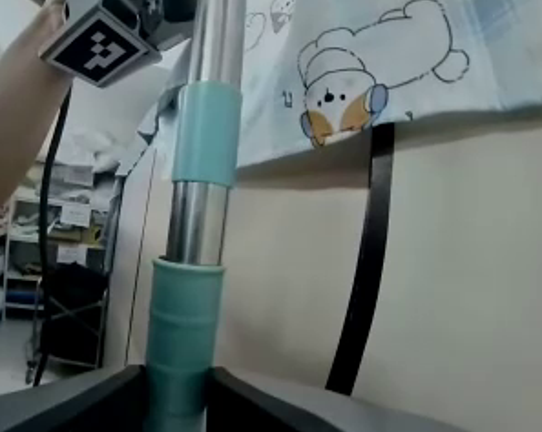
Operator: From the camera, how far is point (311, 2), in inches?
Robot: I'd estimate 7.6 in.
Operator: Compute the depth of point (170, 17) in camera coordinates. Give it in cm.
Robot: Estimated at 15.8 cm.
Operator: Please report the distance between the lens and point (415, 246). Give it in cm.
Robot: 14.7 cm from the camera.
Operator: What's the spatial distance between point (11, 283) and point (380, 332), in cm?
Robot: Roughly 310.0 cm.
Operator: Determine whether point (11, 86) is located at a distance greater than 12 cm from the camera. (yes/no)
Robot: Yes
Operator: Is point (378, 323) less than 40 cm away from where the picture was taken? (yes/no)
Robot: Yes
